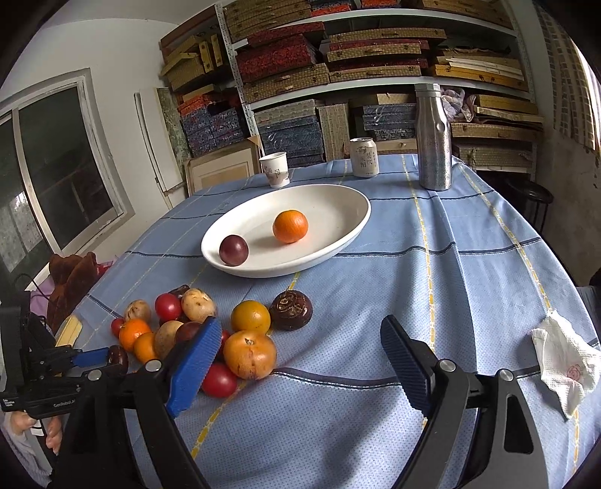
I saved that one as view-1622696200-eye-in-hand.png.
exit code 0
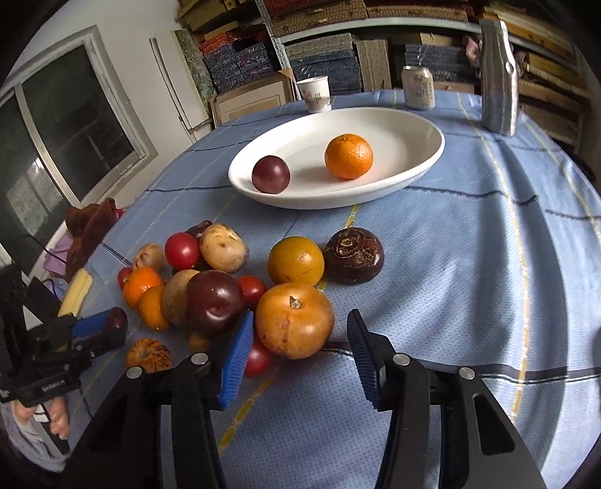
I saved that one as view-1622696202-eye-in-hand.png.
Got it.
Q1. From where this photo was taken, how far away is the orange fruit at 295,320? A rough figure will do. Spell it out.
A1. one hundred nine millimetres

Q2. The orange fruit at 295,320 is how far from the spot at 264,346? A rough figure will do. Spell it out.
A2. twenty-nine millimetres

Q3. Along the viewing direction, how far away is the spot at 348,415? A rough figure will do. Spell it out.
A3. ninety-eight millimetres

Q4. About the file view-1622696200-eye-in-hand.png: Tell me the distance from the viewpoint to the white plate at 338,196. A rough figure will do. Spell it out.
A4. three hundred eighty-eight millimetres

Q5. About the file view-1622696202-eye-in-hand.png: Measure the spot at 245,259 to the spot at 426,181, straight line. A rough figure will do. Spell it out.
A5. one hundred eighty-nine millimetres

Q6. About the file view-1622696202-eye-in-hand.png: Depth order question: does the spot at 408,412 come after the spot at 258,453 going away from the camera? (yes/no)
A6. no

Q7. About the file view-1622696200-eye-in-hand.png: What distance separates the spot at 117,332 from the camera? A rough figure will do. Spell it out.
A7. two hundred twenty-six millimetres

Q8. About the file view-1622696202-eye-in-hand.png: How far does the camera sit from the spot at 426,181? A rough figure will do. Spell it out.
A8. two hundred two millimetres

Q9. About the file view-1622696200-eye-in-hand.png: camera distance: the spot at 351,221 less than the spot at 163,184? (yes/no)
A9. yes

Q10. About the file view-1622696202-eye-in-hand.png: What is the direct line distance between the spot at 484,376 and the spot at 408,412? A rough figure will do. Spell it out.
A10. eighty-four millimetres

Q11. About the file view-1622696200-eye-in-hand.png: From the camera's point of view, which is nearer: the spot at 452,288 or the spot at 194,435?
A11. the spot at 194,435

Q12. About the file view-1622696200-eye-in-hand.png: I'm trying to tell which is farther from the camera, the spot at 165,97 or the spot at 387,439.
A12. the spot at 165,97

